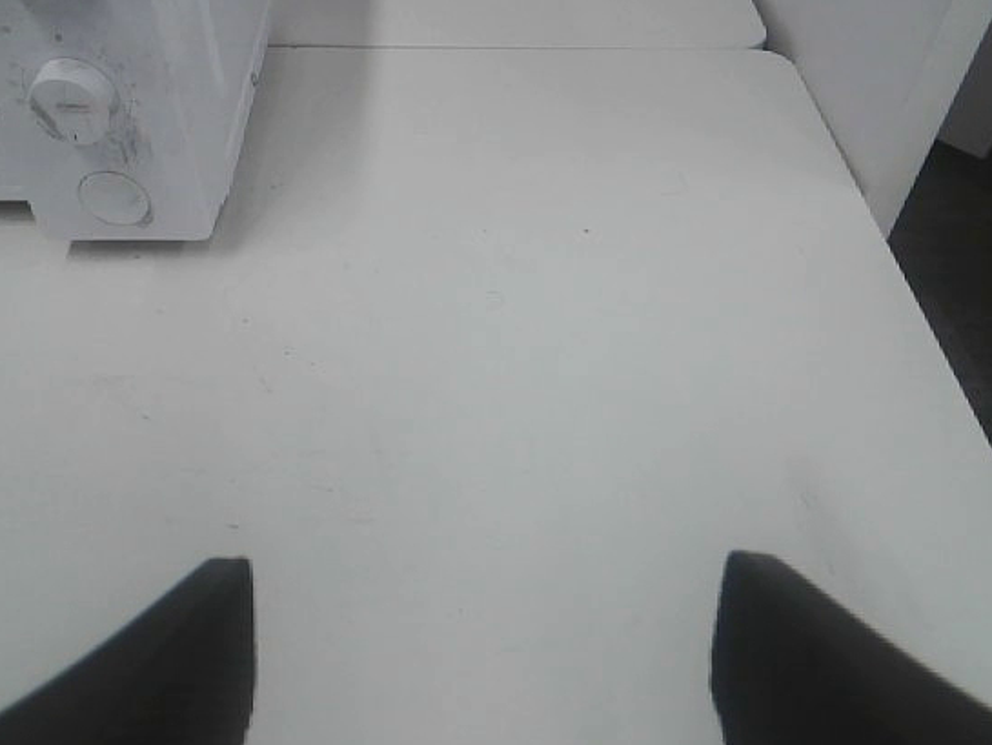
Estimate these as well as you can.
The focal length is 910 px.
Is the round button at pixel 111,199 more or less of a hazard to an arm working on the right side of the view than to one on the left? Answer in JSON. Answer: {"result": "less"}
If the gripper closed right now aiming at the round button at pixel 111,199, on which side of the gripper, from the camera's view, would the round button at pixel 111,199 be left behind, right or left? Answer in JSON. Answer: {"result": "left"}
